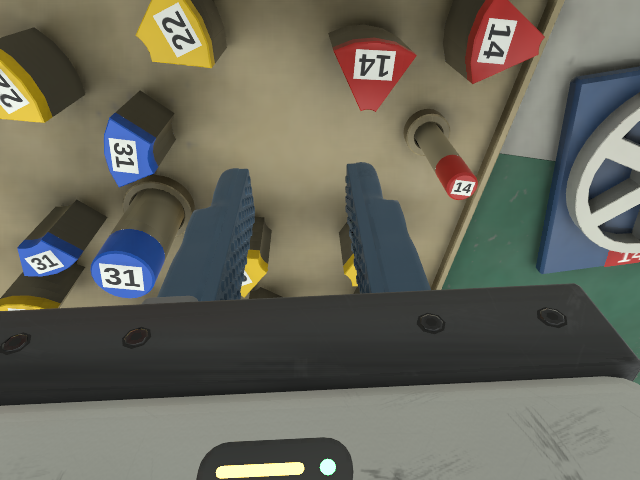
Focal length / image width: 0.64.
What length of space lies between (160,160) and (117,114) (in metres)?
0.030

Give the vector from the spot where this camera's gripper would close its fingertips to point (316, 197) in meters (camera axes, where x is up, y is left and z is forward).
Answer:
(0.008, -0.006, 0.108)

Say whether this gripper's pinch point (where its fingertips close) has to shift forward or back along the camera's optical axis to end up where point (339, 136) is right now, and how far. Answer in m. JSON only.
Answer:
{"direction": "forward", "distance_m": 0.085}

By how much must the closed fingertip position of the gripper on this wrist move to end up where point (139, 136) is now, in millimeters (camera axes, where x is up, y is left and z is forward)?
(29, 76, 34)

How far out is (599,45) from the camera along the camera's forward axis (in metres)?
0.229

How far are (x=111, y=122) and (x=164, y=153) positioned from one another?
3.5cm

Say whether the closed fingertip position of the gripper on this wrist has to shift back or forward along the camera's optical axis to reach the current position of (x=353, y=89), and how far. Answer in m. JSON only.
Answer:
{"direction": "forward", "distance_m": 0.024}

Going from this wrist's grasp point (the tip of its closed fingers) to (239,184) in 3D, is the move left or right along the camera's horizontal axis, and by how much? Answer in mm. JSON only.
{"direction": "left", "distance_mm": 20}

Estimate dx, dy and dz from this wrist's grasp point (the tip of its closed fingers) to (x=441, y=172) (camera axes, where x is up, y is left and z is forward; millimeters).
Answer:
(12, -65, 33)

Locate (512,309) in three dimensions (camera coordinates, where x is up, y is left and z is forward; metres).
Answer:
(-0.012, -0.034, 0.074)

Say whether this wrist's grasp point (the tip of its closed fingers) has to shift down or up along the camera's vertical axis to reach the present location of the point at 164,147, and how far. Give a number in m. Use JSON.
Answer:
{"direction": "up", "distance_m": 0.030}

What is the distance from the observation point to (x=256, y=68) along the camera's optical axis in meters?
0.224

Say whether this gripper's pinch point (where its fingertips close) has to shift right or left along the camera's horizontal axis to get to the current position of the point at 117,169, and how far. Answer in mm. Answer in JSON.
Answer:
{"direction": "left", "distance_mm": 91}

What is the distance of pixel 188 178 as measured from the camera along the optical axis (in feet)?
0.852

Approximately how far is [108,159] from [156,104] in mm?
45

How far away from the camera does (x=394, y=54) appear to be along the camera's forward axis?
0.179 metres

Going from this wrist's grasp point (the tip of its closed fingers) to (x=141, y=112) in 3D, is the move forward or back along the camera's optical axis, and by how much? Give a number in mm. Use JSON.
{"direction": "forward", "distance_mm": 50}

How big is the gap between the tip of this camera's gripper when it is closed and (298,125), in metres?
0.093

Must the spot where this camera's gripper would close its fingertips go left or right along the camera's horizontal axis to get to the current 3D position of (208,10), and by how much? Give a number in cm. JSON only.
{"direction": "left", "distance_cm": 4.2}

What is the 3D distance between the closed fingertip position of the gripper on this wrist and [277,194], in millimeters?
108
